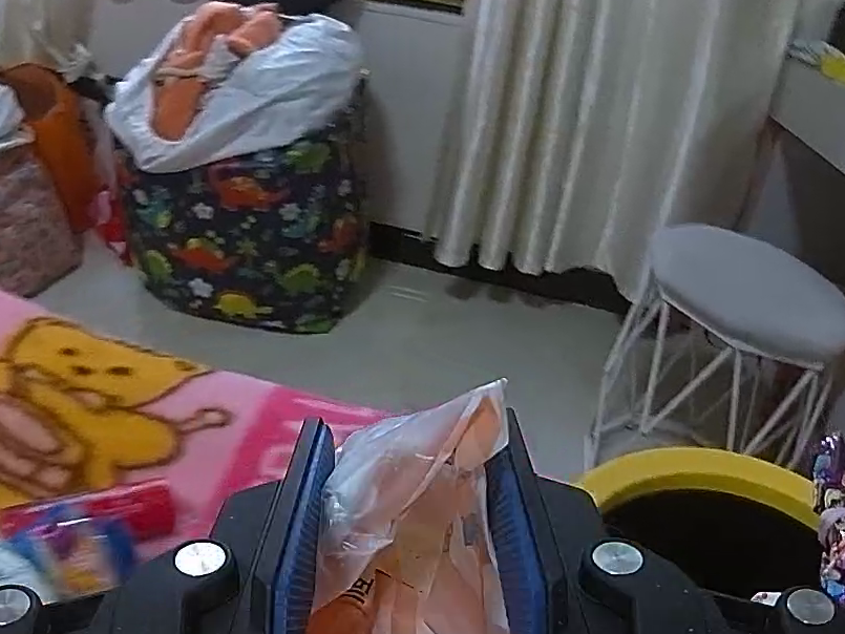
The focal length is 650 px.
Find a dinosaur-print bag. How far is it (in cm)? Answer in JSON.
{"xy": [257, 239], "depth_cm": 116.6}
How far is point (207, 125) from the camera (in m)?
1.047
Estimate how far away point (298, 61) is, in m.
1.073
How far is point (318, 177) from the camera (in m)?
1.147
